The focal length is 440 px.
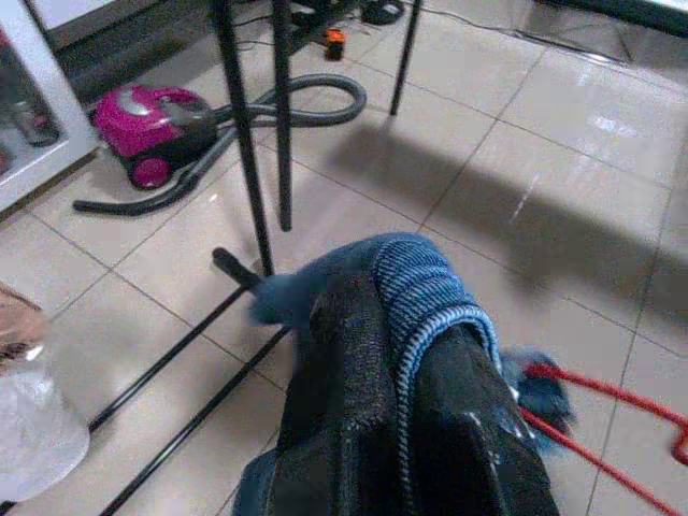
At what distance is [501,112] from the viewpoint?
136.6 cm

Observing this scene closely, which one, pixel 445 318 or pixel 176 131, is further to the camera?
pixel 176 131

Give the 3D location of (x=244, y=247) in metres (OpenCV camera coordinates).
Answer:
(-0.248, -0.022, 1.041)

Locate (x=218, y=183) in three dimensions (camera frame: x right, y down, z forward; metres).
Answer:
(-0.340, -0.193, 1.145)

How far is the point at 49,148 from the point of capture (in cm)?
102.4

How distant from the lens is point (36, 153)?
101.0cm

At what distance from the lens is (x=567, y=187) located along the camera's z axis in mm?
1209

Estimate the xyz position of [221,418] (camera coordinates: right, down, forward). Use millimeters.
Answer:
(-242, 308, 833)

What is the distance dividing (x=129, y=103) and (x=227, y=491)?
85.8 cm

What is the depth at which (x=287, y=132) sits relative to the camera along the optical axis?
2.750 ft

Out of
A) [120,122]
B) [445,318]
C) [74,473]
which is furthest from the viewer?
[120,122]

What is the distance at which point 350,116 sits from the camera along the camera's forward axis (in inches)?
51.10

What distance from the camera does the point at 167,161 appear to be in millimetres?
1079

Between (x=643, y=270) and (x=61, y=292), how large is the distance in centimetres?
135.7

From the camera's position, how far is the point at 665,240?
112.8cm

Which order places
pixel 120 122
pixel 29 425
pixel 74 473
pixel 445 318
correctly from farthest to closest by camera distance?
pixel 120 122 > pixel 74 473 > pixel 29 425 > pixel 445 318

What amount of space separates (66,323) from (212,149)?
537mm

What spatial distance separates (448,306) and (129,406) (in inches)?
36.35

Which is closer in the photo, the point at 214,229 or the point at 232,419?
the point at 232,419

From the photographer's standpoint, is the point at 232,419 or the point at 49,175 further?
the point at 49,175

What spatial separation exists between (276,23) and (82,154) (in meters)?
0.695

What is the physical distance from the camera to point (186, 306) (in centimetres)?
95.0

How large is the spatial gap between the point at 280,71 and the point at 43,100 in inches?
23.65
